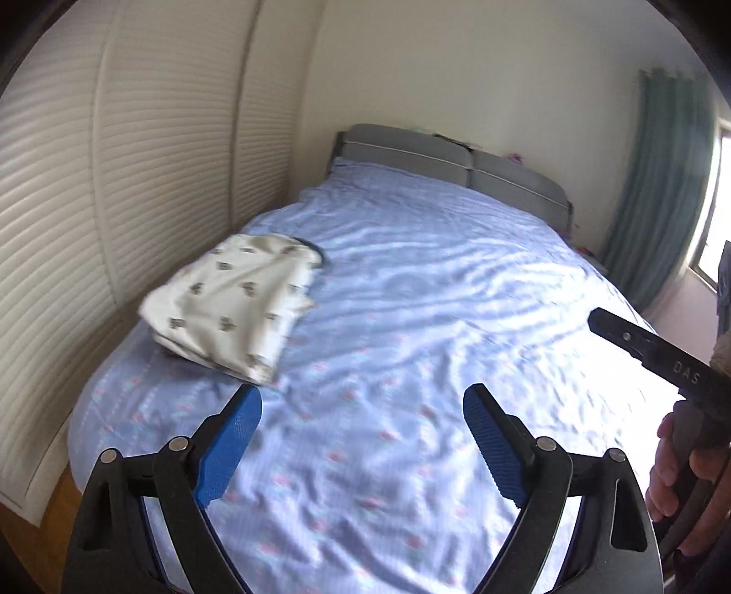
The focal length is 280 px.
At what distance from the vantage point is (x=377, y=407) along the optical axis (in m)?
0.343

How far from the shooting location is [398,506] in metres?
0.248

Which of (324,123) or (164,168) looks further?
(324,123)

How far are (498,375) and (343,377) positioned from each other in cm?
25.9

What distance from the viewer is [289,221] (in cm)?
79.7

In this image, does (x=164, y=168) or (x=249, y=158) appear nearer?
(x=164, y=168)

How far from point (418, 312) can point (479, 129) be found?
6.661 feet

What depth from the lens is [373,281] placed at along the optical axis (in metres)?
0.579

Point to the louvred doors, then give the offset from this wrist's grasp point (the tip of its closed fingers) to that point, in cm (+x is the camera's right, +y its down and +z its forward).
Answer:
[137,183], offset (-82.0, -50.2, 57.2)

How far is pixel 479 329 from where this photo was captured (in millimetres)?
502

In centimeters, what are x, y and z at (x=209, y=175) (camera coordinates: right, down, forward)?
(-76.4, -68.0, 114.2)

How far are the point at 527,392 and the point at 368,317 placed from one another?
0.306 m

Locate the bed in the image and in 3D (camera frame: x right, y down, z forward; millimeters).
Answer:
(457, 320), at (180, 18, 506)

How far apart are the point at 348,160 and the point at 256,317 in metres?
1.727

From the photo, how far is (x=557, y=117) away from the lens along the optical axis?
147.4 centimetres

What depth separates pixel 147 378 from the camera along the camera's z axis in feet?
0.995

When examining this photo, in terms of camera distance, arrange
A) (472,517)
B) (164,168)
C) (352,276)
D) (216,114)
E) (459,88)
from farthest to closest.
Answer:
(459,88), (216,114), (164,168), (352,276), (472,517)

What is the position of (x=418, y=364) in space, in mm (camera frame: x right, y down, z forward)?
(87, 82, 419)

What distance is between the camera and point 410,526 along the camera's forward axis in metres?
0.230
